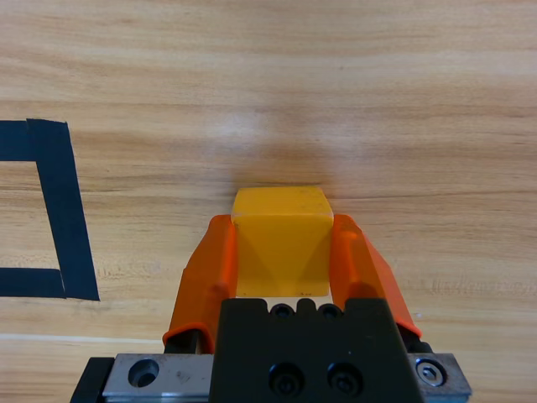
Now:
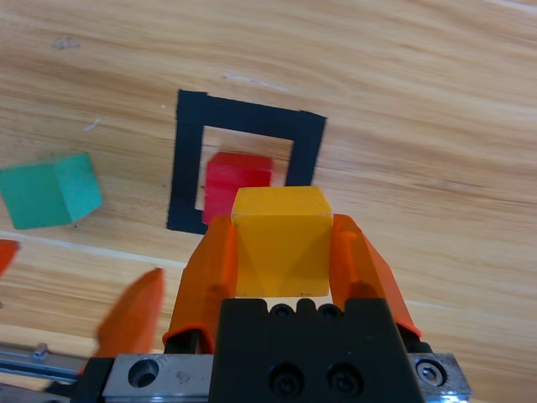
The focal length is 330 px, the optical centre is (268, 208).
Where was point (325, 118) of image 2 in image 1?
[66, 124]
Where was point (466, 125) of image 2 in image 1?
[265, 99]
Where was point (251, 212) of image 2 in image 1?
moved
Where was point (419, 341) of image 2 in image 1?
on the gripper
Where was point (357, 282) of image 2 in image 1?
on the gripper
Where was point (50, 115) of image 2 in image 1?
out of view
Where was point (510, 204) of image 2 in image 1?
[368, 202]
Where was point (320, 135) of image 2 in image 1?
[67, 149]
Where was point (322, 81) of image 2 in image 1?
[40, 73]
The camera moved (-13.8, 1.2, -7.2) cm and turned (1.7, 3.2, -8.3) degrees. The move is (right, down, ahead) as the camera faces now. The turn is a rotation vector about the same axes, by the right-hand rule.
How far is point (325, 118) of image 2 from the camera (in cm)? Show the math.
In image 1: (66, 124)
Lens distortion: small
With the camera's turn undone = (66, 124) rotated by (-1.7, -3.2, 8.3) degrees = (56, 101)
Disparity in x = 56 - 325 = -269 px
Pixels from centre = 56 - 268 = -212 px
Depth = (focal length * move right - pixels from centre * move ahead) / disparity = (330 * (-13.8) - (-212) * (-7.2)) / (-269) = (-4554 - 1526.4) / (-269) = -6080.4 / (-269) = 22.6 cm
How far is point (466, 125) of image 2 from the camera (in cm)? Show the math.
In image 1: (265, 99)
Lens distortion: small
With the camera's turn undone = (265, 99) rotated by (-1.7, -3.2, 8.3) degrees = (262, 109)
Disparity in x = 262 - 466 = -204 px
Pixels from centre = 262 - 268 = -6 px
Depth = (focal length * move right - pixels from centre * move ahead) / disparity = (330 * (-13.8) - (-6) * (-7.2)) / (-204) = (-4554 - 43.2) / (-204) = -4597.2 / (-204) = 22.5 cm
